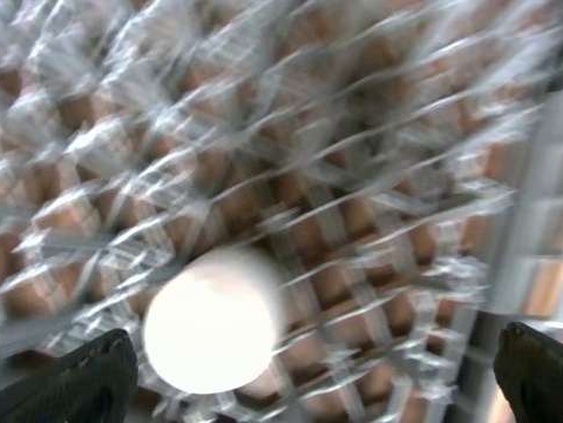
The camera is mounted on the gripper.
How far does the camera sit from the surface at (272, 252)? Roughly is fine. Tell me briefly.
The surface at (272, 252) has a depth from the camera of 0.28 m.

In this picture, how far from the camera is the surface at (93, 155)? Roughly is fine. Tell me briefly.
Looking through the camera, the surface at (93, 155) is about 0.27 m away.

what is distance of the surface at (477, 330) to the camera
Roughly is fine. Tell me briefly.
The surface at (477, 330) has a depth from the camera of 0.26 m.

